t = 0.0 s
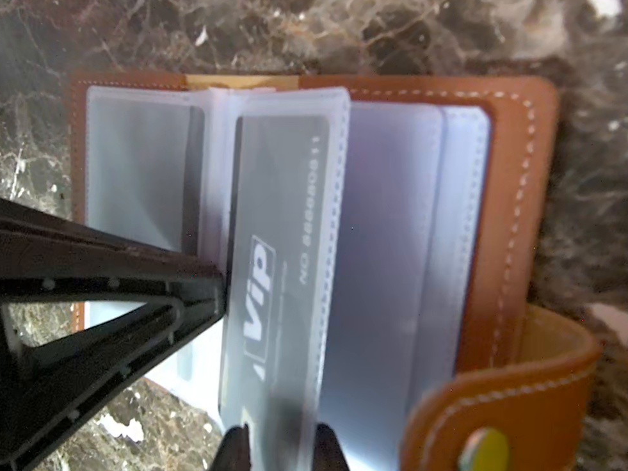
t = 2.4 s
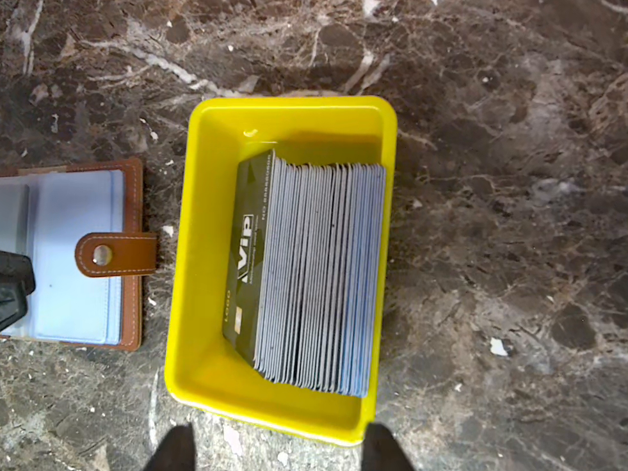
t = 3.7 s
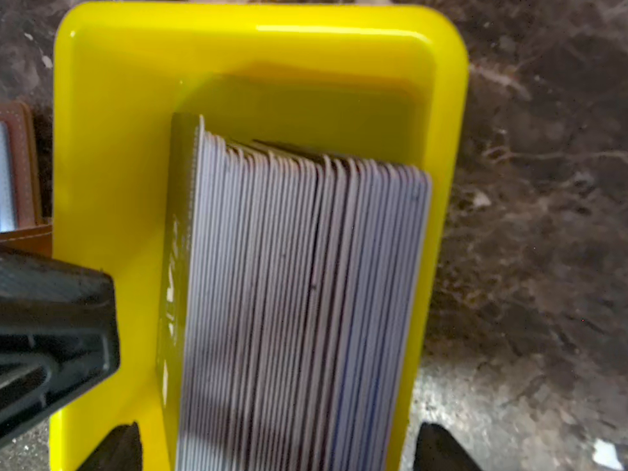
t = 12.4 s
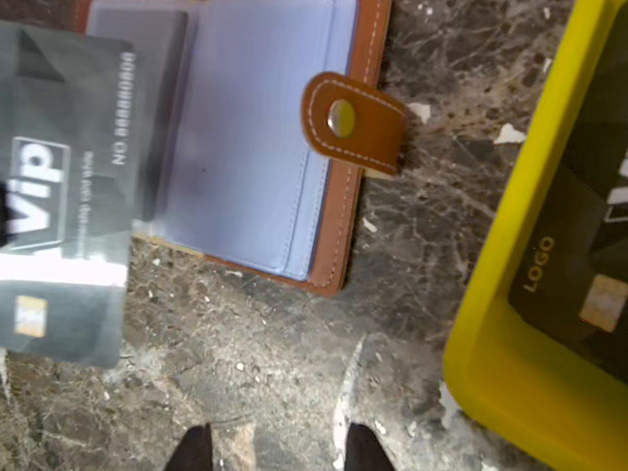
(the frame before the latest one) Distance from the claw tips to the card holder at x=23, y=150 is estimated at thirteen centimetres.
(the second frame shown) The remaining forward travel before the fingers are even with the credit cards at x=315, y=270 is eight centimetres.
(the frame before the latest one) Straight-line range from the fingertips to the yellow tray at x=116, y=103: nine centimetres.
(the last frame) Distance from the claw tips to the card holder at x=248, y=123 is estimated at eleven centimetres.
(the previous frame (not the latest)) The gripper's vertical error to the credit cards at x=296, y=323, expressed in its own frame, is three centimetres up.
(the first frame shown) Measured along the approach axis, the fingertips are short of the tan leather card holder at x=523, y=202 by one centimetre.
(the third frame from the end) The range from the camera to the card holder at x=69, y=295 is twenty-six centimetres.
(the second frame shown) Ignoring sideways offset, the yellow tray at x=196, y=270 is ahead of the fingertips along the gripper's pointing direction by eleven centimetres.
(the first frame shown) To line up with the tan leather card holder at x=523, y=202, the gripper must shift right.
